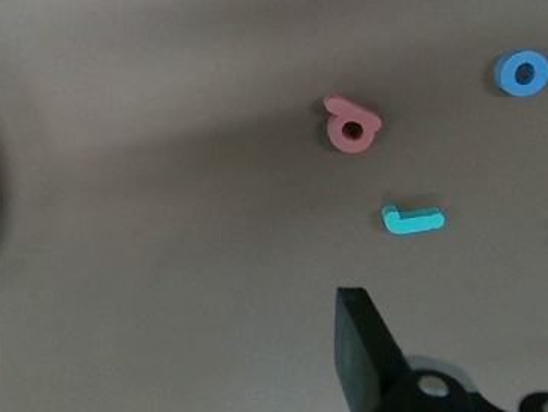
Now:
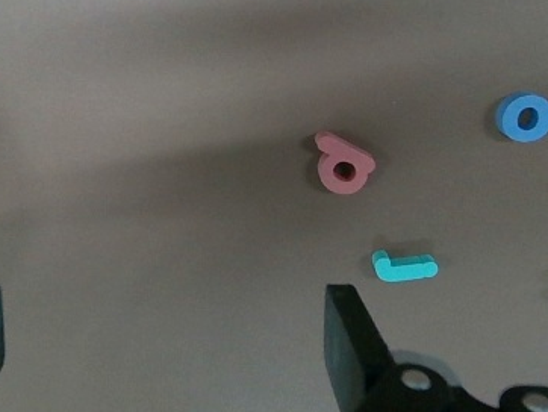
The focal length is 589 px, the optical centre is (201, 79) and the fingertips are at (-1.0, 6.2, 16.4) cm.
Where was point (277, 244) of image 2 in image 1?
[291, 204]
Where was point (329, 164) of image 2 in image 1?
[337, 124]
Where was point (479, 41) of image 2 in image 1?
[476, 3]
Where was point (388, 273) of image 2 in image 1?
[397, 226]
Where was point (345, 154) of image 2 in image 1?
[352, 114]
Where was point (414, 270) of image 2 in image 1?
[421, 222]
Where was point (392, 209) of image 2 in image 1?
[399, 165]
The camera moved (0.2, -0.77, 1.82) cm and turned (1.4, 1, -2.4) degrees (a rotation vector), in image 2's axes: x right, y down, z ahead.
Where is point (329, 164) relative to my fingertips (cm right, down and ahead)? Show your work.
In image 1: (337, 124)
Lens distortion: small
Without the rotation = (337, 124) rotated by (-1.4, -1, 2.4) degrees = (324, 144)
Shift in y = 144 − 164 = -20 px
Pixels from centre = 144 − 79 = 65 px
Depth = (focal length × move down − pixels from centre × move ahead) ÷ shift = (589 × (-0.77) − 65 × 1.82) ÷ (-20) = (-453.53 − 118.3) ÷ (-20) = -571.83 ÷ (-20) = 28.6 cm
Right of the camera = (x − centre x) × depth ÷ focal length = (329 − 201) × 28.6 ÷ 589 = 6.2 cm
Down from the camera = (y − centre y) × depth ÷ focal length = (164 − 79) × 28.6 ÷ 589 = 4.1 cm
From the fingertips = (right, down, depth) − fingertips = (6.2, 4.1, 28.6) − (-1.0, 6.2, 16.4) = (7.2, -2.1, 12.2) cm
Between the fingers? no
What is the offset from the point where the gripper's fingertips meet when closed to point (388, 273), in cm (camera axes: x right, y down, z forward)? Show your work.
In image 1: (397, 226)
Lens distortion: small
Without the rotation = (397, 226) rotated by (-1.4, -1, 2.4) degrees = (380, 248)
Shift in y = 248 − 273 = -25 px
Pixels from centre = 248 − 79 = 169 px
Depth = (focal length × move down − pixels from centre × move ahead) ÷ shift = (589 × (-0.77) − 169 × 1.82) ÷ (-25) = (-453.53 − 307.58) ÷ (-25) = -761.11 ÷ (-25) = 30.4 cm
Right of the camera = (x − centre x) × depth ÷ focal length = (388 − 201) × 30.4 ÷ 589 = 9.7 cm
Down from the camera = (y − centre y) × depth ÷ focal length = (273 − 79) × 30.4 ÷ 589 = 10.0 cm
From the fingertips = (right, down, depth) − fingertips = (9.7, 10.0, 30.4) − (-1.0, 6.2, 16.4) = (10.7, 3.8, 14.0) cm
Between the fingers? no
